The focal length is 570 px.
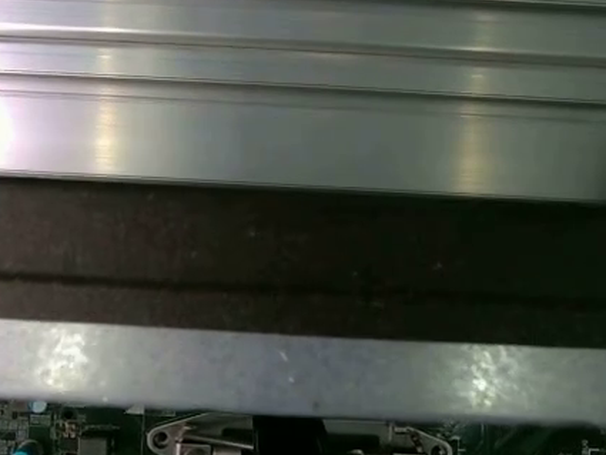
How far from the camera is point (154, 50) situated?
22.2 cm

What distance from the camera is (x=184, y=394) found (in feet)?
0.15

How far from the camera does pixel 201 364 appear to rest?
47mm

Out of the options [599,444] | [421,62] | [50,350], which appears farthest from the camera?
[421,62]

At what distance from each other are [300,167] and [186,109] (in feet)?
0.17

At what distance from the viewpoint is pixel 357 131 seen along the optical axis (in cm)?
23.0

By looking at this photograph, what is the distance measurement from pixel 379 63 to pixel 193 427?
15.6cm

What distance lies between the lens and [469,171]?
0.23m

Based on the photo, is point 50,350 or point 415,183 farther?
point 415,183

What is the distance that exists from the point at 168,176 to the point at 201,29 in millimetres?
62

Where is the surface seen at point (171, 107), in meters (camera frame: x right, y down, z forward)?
(-0.053, -0.049, 0.224)

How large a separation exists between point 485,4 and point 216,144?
0.409 ft

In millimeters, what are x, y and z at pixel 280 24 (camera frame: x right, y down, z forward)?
(-9, -83, 226)

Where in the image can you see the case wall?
(244, 258)

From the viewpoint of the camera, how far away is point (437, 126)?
0.23 m

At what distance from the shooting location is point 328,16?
8.98 inches

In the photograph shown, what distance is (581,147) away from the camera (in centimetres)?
23.5
